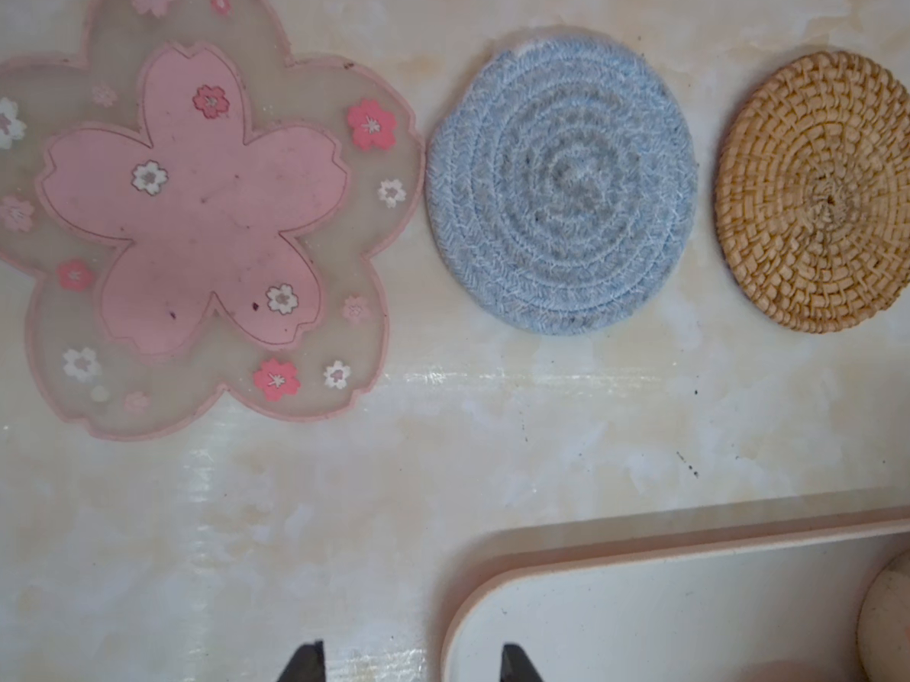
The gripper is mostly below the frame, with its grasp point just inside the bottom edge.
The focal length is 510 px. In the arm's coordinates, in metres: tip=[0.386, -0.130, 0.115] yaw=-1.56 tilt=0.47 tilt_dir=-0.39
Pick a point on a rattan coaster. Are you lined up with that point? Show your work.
Rattan coaster: pixel (826, 167)
Spot straight below the gripper: (360, 509)
Error right in the picture ~ 0.194 m
Error up in the picture ~ 0.129 m
Picture right, in the arm's axes = (cos(yaw), sin(yaw)) = (cos(-1.56), sin(-1.56)) = (0.011, -1.000)
Picture up, in the arm's axes = (-sin(yaw), cos(yaw)) = (1.000, 0.011)
Move = error right * picture right + error up * picture up = 0.194 * (0.011, -1.000) + 0.129 * (1.000, 0.011) = (0.131, -0.193) m
New position = tip + move = (0.386, -0.130) + (0.131, -0.193) = (0.517, -0.323) m
Distance to move = sqrt(0.131**2 + (-0.193)**2) = 0.233 m
Lined up (within 0.02 m)? 0.233 >= 0.02, so no
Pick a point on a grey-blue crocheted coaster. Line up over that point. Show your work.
Grey-blue crocheted coaster: pixel (561, 164)
Spot straight below the gripper: (360, 509)
Error right in the picture ~ 0.075 m
Error up in the picture ~ 0.122 m
Picture right, in the arm's axes = (cos(yaw), sin(yaw)) = (cos(-1.56), sin(-1.56)) = (0.011, -1.000)
Picture up, in the arm's axes = (-sin(yaw), cos(yaw)) = (1.000, 0.011)
Move = error right * picture right + error up * picture up = 0.075 * (0.011, -1.000) + 0.122 * (1.000, 0.011) = (0.123, -0.074) m
New position = tip + move = (0.386, -0.130) + (0.123, -0.074) = (0.509, -0.204) m
Distance to move = sqrt(0.123**2 + (-0.074)**2) = 0.144 m
Lined up before the move (within 0.02 m)? 0.144 >= 0.02, so no
